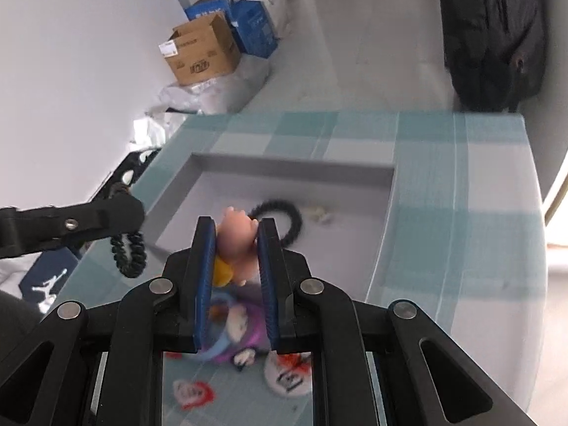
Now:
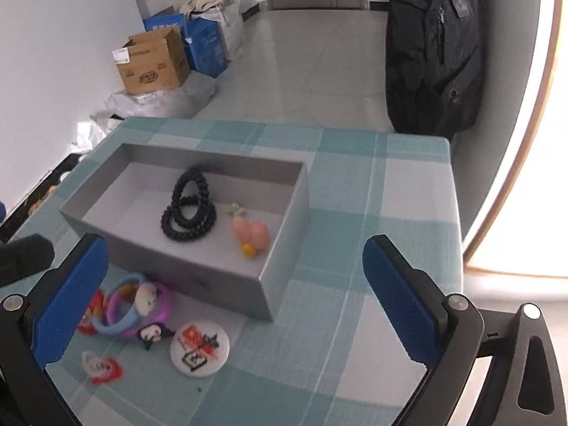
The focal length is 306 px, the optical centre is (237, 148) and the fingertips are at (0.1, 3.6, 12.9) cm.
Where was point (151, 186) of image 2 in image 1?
[226, 192]
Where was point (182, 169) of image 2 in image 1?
[258, 175]
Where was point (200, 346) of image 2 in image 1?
[295, 365]
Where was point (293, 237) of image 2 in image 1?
[388, 242]
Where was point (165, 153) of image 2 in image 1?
[239, 162]
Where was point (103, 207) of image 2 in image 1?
[180, 222]
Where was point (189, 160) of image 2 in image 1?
[265, 167]
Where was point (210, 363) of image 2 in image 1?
[306, 382]
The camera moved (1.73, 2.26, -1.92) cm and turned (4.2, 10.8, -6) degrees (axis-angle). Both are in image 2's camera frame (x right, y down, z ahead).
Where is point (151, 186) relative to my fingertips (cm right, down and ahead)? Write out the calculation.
In image 1: (226, 192)
Lens distortion: small
Corrected for the turn = (226, 192) rotated by (-4.2, -10.8, 6) degrees = (161, 212)
Parallax in y = 212 - 186 = 26 px
Pixels from centre = 212 - 148 = 64 px
Depth = (focal length · move down - pixels from centre · move ahead) / parallax = (306 · 2.26 - 64 · (-1.92)) / 26 = (691.56 - (-122.88)) / 26 = 814.44 / 26 = 31.3 cm
Right of the camera ≈ -9.1 cm
Down from the camera ≈ 4.1 cm
From the fingertips = (right, down, depth) - fingertips = (-9.1, 4.1, 31.3) - (0.1, 3.6, 12.9) = (-9.2, 0.5, 18.4) cm
Between the fingers? no
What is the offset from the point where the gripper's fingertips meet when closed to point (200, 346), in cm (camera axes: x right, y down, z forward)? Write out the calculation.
In image 1: (295, 365)
Lens distortion: too large to triangulate
Depth ≈ 16.7 cm
Right of the camera ≈ -2.4 cm
Down from the camera ≈ 12.9 cm
From the fingertips = (right, down, depth) - fingertips = (-2.4, 12.9, 16.7) - (0.1, 3.6, 12.9) = (-2.5, 9.3, 3.8) cm
Between the fingers? no
